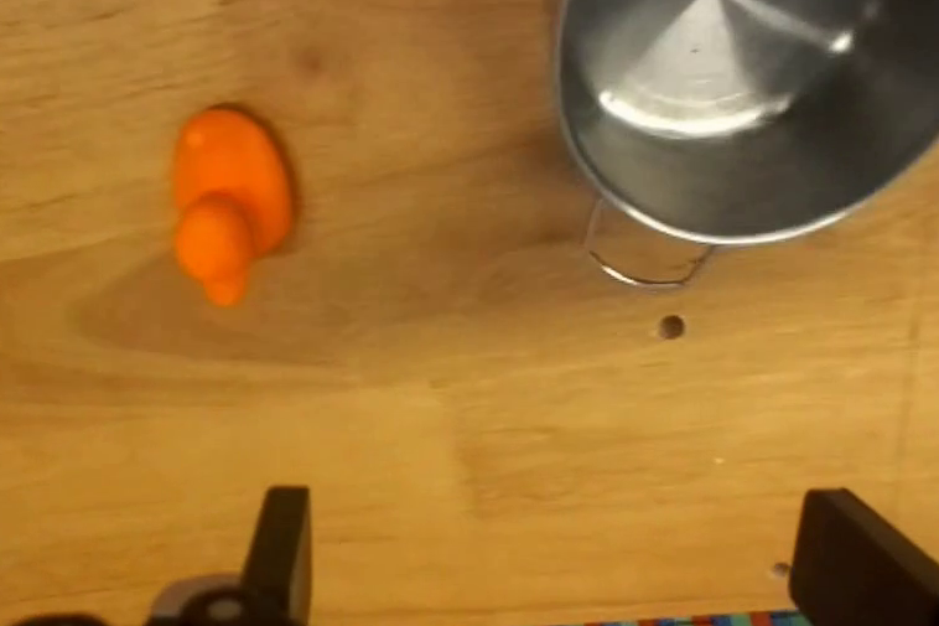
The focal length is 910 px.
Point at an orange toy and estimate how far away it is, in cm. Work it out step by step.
Position in the image: (233, 179)
Edge pixels: (229, 109), (236, 301)
Span in the image = sqrt((236 - 229)^2 + (301 - 109)^2) = 192 px
Physical span ≈ 5.8 cm
Distance from the camera = focal length * physical span / span in the image = 910 * 5.8 / 192 = 27.5 cm
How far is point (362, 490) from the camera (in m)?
0.38
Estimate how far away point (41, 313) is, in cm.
34.3
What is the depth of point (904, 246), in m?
0.29
